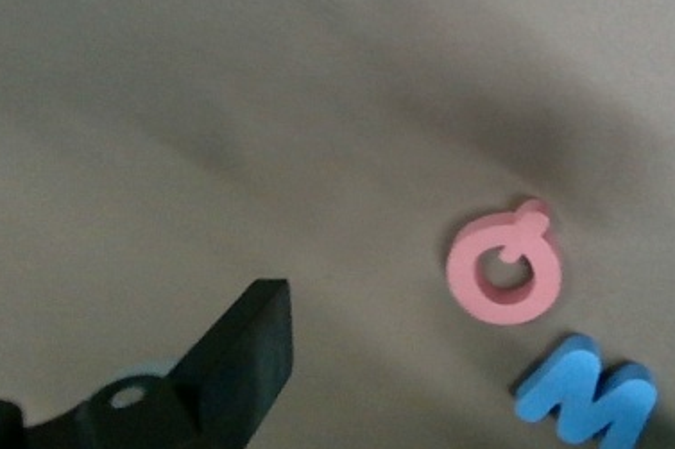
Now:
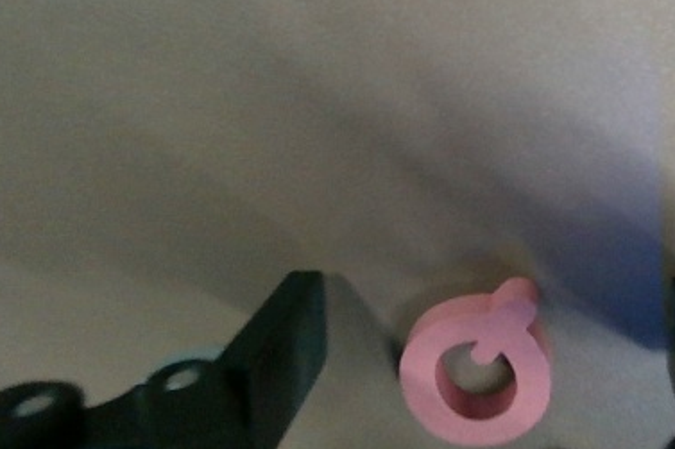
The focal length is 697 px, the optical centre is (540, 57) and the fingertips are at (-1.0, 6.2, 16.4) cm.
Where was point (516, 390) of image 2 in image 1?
[534, 282]
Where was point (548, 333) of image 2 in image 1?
[558, 239]
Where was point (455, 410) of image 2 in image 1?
[489, 298]
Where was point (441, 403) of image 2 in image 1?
[478, 292]
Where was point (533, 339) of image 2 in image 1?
[546, 244]
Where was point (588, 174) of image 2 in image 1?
[586, 119]
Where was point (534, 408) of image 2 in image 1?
[548, 295]
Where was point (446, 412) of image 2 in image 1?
[483, 299]
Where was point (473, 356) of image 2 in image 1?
[502, 257]
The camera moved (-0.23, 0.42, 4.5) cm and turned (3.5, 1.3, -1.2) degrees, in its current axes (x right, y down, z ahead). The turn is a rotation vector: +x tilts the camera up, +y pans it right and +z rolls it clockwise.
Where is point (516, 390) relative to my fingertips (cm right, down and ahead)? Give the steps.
Same point in image 1: (534, 282)
Lens distortion: small
Without the rotation = (534, 282) rotated by (-3.5, -1.3, 1.2) degrees = (513, 330)
Disparity in y = 330 - 390 = -60 px
Pixels from centre = 330 - 57 = 273 px
Depth = (focal length · move down - pixels from centre · move ahead) / disparity = (697 · 0.42 - 273 · 4.5) / (-60) = (292.74 - 1228.5) / (-60) = -935.76 / (-60) = 15.6 cm
Right of the camera = (x - centre x) · depth / focal length = (516 - 540) · 15.6 / 697 = -0.5 cm
Down from the camera = (y - centre y) · depth / focal length = (390 - 57) · 15.6 / 697 = 7.5 cm
Offset = (right, down, depth) - fingertips = (-0.5, 7.5, 15.6) - (-1.0, 6.2, 16.4) = (0.5, 1.3, -0.8) cm
Is that point where the fingertips would close? maybe
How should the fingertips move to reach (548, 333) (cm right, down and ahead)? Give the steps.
Same point in image 1: (558, 239)
Lens distortion: small
Without the rotation = (558, 239) rotated by (-3.5, -1.3, 1.2) degrees = (538, 285)
Disparity in y = 285 - 333 = -48 px
Pixels from centre = 285 - 57 = 228 px
Depth = (focal length · move down - pixels from centre · move ahead) / disparity = (697 · 0.42 - 228 · 4.5) / (-48) = (292.74 - 1026) / (-48) = -733.26 / (-48) = 15.3 cm
Right of the camera = (x - centre x) · depth / focal length = (548 - 540) · 15.3 / 697 = 0.2 cm
Down from the camera = (y - centre y) · depth / focal length = (333 - 57) · 15.3 / 697 = 6.1 cm
Offset = (right, down, depth) - fingertips = (0.2, 6.1, 15.3) - (-1.0, 6.2, 16.4) = (1.2, -0.1, -1.1) cm
Is that point where the fingertips would close? yes
